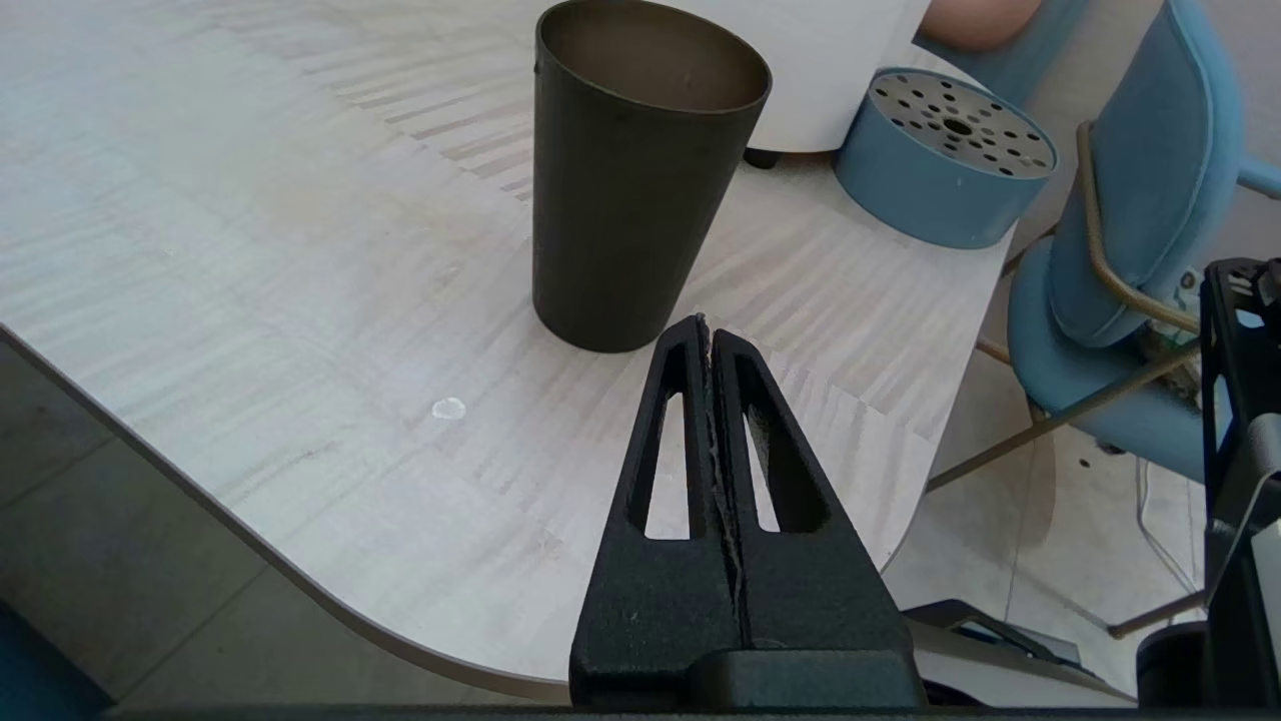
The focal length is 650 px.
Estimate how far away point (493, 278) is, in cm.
30.1
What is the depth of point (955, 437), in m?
1.324
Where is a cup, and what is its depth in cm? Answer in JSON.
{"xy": [630, 179], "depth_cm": 21.6}
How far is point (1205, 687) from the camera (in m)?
0.396
